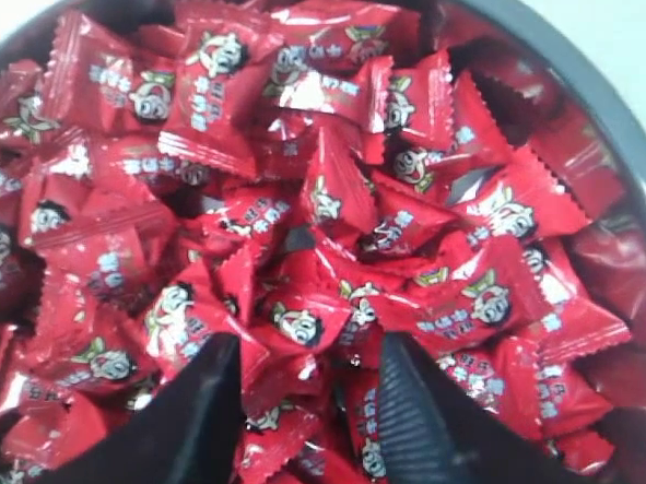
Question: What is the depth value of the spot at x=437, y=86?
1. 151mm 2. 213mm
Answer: 1

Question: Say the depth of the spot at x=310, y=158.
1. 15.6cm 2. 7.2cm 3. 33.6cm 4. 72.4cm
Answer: 1

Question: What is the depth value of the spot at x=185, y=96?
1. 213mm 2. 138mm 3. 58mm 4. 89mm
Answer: 2

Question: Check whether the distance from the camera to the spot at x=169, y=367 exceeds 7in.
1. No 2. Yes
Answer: 1

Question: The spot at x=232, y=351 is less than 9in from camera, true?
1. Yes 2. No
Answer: 1

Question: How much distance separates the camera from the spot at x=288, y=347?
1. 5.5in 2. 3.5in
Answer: 1

